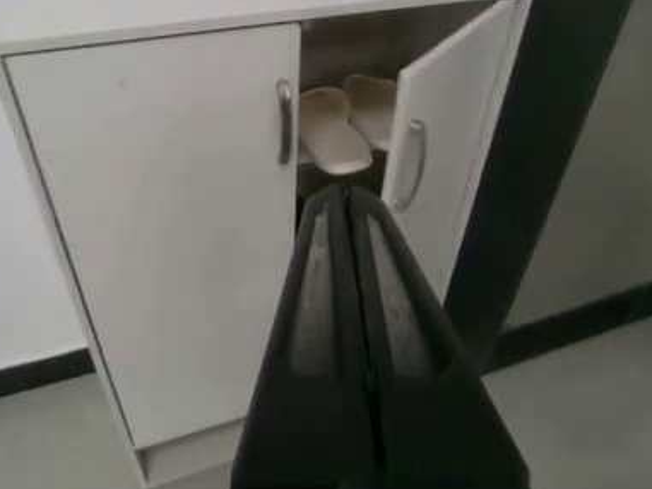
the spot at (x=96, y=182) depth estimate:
0.48 metres
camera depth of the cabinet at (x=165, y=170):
0.50 metres
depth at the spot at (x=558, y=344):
1.10 metres
